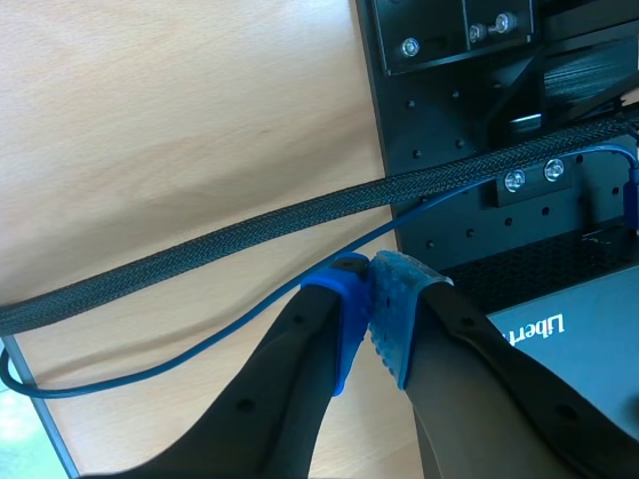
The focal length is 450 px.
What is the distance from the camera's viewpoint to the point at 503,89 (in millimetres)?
285

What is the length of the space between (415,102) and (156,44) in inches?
5.95

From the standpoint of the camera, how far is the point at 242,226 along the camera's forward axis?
0.248 m

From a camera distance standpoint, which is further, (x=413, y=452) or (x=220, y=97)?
(x=413, y=452)

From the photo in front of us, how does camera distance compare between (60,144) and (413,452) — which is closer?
(60,144)

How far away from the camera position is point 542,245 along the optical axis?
0.311 meters

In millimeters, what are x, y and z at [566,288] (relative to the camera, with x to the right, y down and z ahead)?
(138, 27, 246)

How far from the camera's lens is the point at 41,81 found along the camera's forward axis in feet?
0.774

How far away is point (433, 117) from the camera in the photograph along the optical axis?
28.2cm

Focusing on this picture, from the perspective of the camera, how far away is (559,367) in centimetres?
25.4

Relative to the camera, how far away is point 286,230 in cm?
25.1

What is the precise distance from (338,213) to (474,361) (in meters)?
0.177

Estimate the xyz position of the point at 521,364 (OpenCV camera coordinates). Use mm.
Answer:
(35, 22, 76)

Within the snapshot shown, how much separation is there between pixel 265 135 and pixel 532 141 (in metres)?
0.146

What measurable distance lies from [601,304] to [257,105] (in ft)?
0.752

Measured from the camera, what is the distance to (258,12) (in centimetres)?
25.3

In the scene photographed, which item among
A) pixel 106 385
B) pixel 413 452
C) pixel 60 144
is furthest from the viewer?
pixel 413 452

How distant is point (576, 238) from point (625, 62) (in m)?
0.119

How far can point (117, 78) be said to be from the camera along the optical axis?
244 mm

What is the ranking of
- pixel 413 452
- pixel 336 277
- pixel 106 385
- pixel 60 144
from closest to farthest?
pixel 336 277 → pixel 60 144 → pixel 106 385 → pixel 413 452

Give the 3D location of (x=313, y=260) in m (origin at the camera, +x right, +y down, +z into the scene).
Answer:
(-0.004, 0.013, 0.289)

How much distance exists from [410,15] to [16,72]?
0.210m

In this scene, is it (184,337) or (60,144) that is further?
(184,337)
